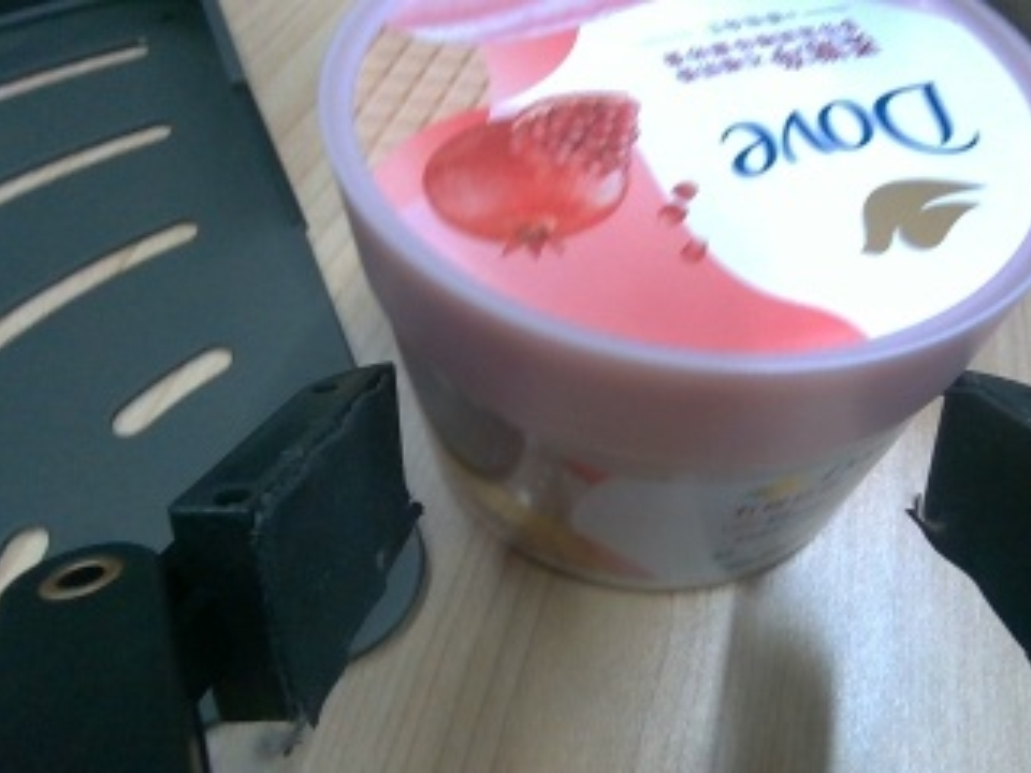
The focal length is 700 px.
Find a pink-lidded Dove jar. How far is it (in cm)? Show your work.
Position in the image: (713, 207)
Edges: (378, 294), (1022, 294)
Apparent span = 1022 - 378 = 644 px
Real span ≈ 7.1 cm
Distance from the camera = focal length * real span / apparent span = 700 * 7.1 / 644 = 7.7 cm
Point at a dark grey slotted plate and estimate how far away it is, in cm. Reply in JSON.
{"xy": [27, 458], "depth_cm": 13.1}
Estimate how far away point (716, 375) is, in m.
0.068
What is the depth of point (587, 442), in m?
0.081
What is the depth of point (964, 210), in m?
0.081
